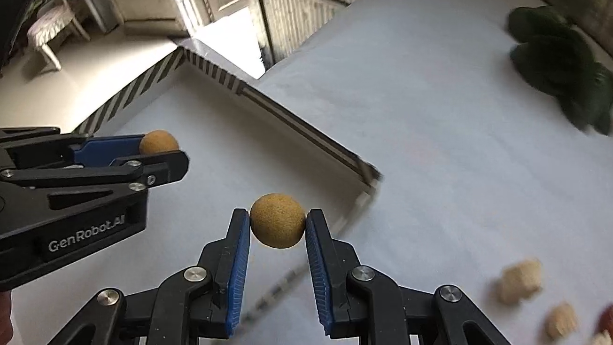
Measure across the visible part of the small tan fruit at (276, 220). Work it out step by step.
Real span ≈ 2.3 cm
Opposite edges: (276, 247), (278, 193)
Span in the image = sqrt((278 - 276)^2 + (247 - 193)^2) = 54 px
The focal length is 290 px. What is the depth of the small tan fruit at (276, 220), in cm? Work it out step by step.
Depth = focal length * real span / span in the image = 290 * 2.3 / 54 = 12.4 cm
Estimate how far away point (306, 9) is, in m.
0.83
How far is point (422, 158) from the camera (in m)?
0.19
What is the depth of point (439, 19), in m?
0.27
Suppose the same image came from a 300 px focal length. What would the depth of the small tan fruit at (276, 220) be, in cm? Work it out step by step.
Depth = focal length * real span / span in the image = 300 * 2.3 / 54 = 12.8 cm
